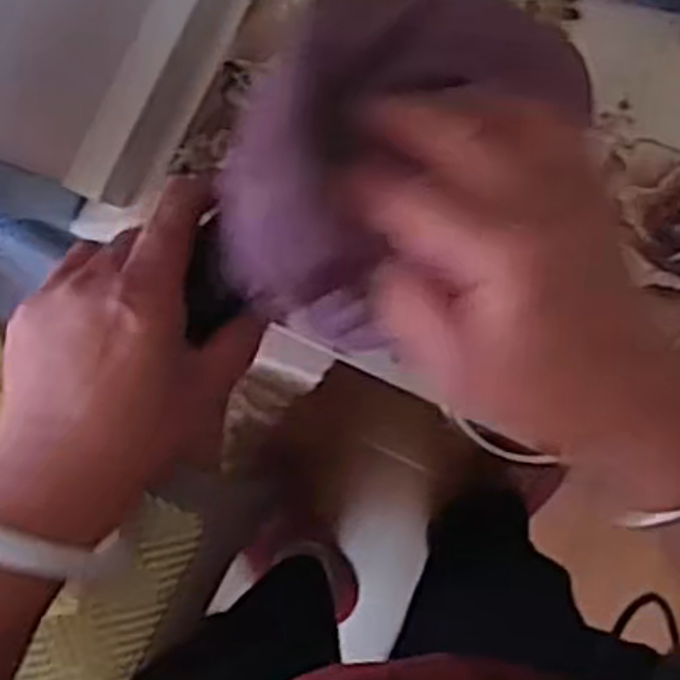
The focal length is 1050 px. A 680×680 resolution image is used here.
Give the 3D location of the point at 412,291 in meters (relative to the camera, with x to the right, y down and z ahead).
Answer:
(0.023, -0.016, 0.336)

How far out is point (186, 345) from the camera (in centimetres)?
42.1

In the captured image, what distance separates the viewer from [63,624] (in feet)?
2.480

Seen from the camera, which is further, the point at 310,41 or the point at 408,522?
the point at 408,522

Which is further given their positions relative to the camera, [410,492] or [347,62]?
[410,492]

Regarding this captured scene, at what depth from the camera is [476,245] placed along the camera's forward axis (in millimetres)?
321

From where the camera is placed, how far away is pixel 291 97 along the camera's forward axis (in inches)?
13.09

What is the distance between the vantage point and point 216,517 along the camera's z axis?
780mm

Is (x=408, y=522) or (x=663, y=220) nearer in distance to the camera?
(x=663, y=220)

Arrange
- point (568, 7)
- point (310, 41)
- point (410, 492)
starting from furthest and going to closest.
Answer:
point (410, 492), point (568, 7), point (310, 41)

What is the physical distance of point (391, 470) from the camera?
126.1cm

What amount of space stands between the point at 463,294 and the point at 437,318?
0.013 meters

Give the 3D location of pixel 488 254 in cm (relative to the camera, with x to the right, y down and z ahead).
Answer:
(4.6, -2.7, 32.0)

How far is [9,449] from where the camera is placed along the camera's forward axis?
39.2 cm

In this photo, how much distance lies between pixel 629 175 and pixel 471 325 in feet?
0.731

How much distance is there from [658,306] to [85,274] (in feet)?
0.900

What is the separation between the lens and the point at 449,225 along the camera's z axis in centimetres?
32.4

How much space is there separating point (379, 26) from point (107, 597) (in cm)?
52.5

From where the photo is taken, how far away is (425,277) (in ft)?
1.080

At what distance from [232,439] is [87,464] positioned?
38.6cm

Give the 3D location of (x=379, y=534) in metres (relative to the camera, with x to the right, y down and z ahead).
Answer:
(0.050, 0.229, 1.269)

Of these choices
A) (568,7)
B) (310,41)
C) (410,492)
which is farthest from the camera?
(410,492)

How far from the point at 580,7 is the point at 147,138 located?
22.1 centimetres
